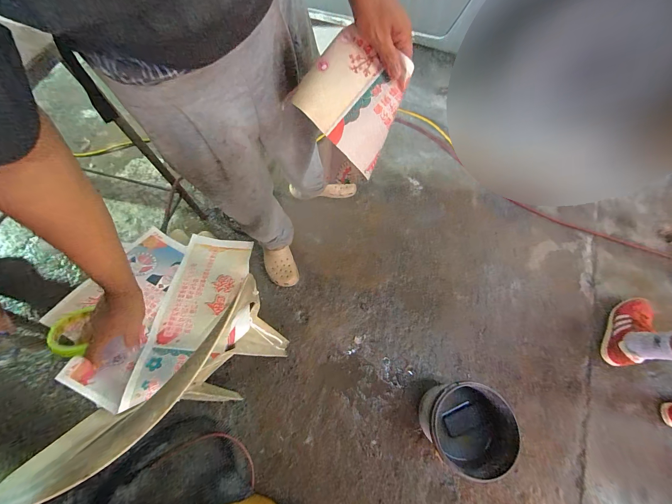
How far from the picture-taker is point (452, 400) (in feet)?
3.05

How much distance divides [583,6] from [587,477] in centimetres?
178.7

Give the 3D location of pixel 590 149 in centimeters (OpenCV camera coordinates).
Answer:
(105.5, -42.6, 119.9)

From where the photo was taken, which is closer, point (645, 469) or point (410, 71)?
point (410, 71)

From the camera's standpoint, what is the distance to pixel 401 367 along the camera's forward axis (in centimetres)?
105.6

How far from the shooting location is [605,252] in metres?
1.22

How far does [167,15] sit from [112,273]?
0.36 metres

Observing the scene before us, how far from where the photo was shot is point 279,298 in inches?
45.54

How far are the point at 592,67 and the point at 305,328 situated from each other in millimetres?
1557

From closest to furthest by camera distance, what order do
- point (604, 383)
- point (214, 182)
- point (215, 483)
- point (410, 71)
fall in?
point (410, 71) < point (214, 182) < point (215, 483) < point (604, 383)

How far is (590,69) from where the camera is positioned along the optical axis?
1181 millimetres

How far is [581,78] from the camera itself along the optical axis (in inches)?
48.34

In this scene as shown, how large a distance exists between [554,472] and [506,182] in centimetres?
126.8

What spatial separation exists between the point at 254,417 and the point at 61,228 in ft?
2.87

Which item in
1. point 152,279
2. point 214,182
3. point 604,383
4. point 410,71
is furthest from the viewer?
point 604,383

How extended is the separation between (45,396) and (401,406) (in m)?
1.31

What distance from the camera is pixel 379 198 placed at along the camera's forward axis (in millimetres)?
1327

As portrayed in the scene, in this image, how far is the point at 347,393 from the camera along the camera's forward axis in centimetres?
103.1

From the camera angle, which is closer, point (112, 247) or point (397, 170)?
point (112, 247)

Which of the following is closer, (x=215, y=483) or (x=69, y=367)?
(x=69, y=367)

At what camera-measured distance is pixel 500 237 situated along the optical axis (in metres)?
1.26

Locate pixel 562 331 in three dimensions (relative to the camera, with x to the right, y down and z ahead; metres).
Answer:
(0.862, 0.303, 1.101)

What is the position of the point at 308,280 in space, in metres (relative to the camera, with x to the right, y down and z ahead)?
(-0.114, 0.117, 1.194)
